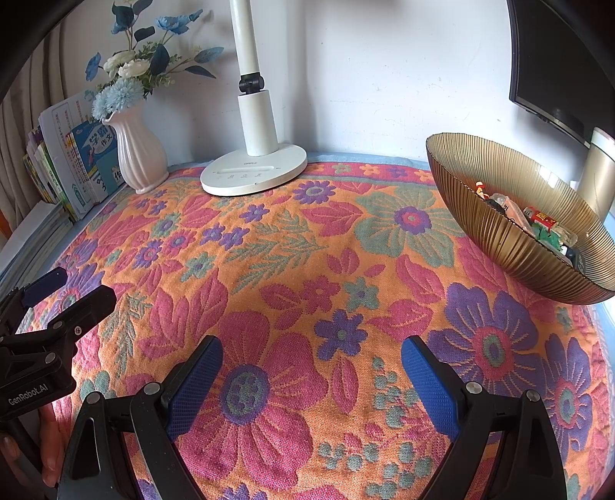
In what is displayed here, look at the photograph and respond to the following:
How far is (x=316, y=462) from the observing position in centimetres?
9.2

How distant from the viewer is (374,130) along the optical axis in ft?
1.091

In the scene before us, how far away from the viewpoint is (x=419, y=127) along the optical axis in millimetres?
306

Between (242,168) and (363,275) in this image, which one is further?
(242,168)

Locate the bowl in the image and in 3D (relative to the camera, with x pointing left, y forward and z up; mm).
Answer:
[500,239], at (-124, 117, 22)

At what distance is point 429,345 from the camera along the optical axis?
0.130 metres

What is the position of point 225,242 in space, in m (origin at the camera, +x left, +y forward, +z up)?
(0.078, 0.210, 0.028)

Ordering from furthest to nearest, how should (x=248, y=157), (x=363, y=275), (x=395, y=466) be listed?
(x=248, y=157)
(x=363, y=275)
(x=395, y=466)

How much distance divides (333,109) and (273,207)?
226mm

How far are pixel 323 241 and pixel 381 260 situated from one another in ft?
0.170

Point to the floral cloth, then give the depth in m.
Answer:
(292, 269), 0.182 m

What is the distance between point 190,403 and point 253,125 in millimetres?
335

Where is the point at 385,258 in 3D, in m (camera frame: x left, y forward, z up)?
(-0.060, 0.183, 0.011)

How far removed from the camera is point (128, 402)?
0.172 feet

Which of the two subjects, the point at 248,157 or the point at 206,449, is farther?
the point at 248,157

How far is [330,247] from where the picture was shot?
7.70 inches

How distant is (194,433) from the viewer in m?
0.101

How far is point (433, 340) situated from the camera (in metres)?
0.132

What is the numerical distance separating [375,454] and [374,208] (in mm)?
214
